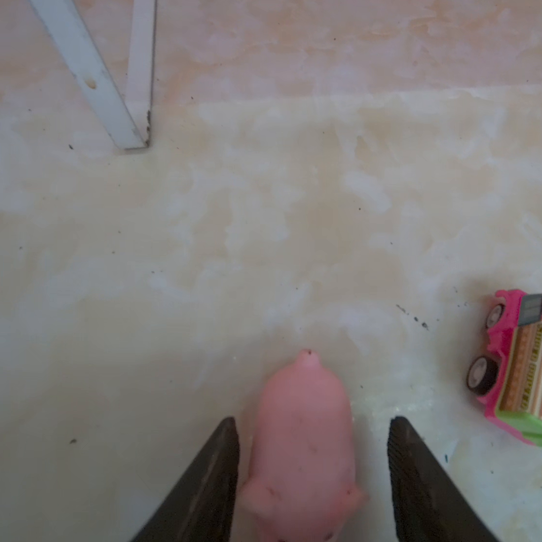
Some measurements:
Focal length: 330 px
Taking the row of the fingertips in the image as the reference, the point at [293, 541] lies below it.
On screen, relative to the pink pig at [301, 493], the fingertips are higher.
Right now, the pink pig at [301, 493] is 14 mm from the gripper tips.
